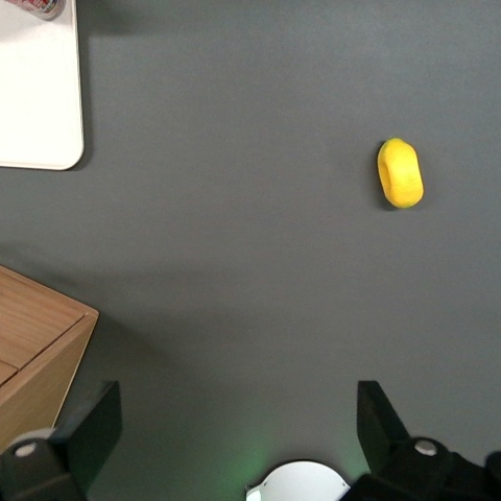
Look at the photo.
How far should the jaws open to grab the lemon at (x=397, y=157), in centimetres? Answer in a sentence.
A grasp on the lemon at (x=397, y=157) requires a jaw opening of about 5 cm.
